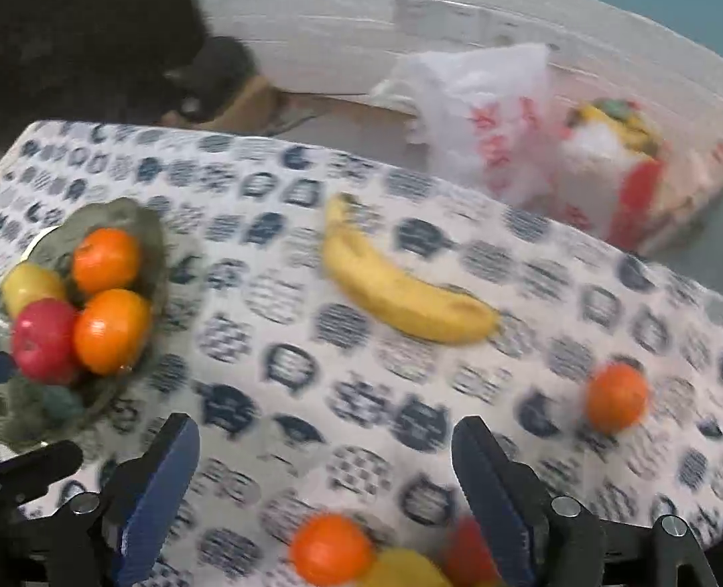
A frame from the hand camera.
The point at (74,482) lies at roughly 0.242 metres from the camera.
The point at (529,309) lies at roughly 0.292 metres from the camera.
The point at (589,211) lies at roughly 0.584 metres from the camera.
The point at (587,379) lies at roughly 0.269 metres from the camera.
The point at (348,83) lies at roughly 0.879 metres from the camera.
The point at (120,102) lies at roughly 0.732 metres from the camera.
